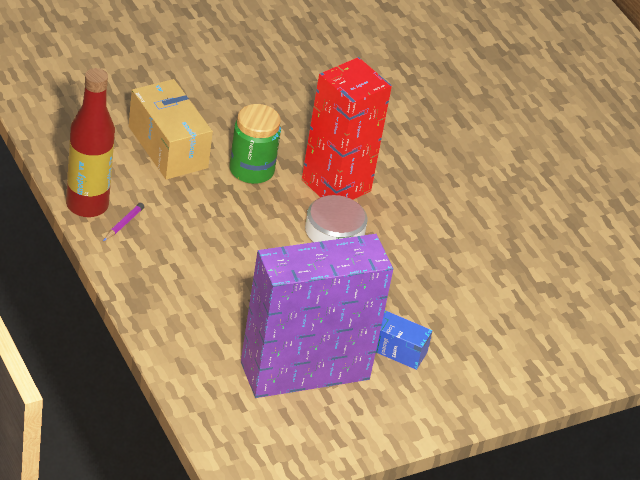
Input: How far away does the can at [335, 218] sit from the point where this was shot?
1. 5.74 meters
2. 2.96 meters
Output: 2
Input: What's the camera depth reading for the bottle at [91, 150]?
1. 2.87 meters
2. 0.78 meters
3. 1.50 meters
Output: 1
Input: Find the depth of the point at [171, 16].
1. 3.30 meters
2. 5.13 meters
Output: 1
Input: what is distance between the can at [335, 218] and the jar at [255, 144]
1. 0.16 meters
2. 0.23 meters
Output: 1
